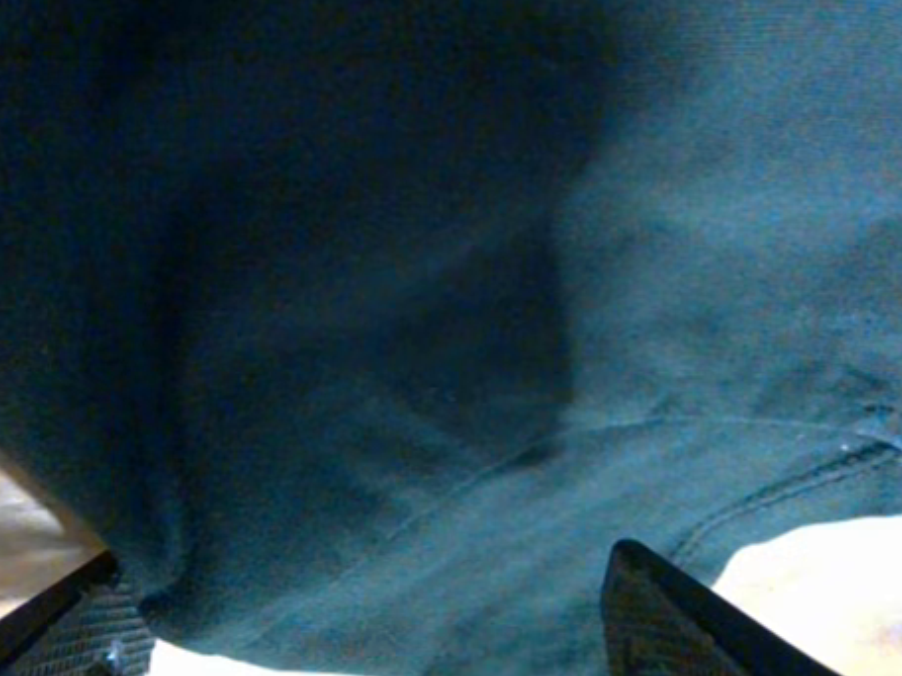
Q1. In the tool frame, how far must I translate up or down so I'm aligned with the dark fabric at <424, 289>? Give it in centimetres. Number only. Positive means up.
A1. 4.0

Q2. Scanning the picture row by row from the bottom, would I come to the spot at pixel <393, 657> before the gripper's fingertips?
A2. yes

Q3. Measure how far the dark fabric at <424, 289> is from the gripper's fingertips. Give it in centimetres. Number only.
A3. 4.3

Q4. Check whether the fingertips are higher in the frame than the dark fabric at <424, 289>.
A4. no

